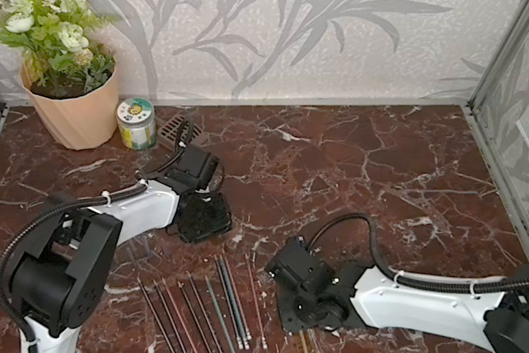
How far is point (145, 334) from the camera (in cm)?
87.8
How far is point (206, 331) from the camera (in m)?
0.876
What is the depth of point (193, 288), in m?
0.926
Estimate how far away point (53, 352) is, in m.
0.569
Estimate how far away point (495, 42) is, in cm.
114.2
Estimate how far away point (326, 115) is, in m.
1.219
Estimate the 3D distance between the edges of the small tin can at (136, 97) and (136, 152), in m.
0.121
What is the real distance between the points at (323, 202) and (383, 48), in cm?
39.2
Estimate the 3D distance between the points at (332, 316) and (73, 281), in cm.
32.7
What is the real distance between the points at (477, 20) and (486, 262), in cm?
51.7
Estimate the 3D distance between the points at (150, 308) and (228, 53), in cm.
59.0
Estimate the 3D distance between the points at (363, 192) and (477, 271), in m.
0.256
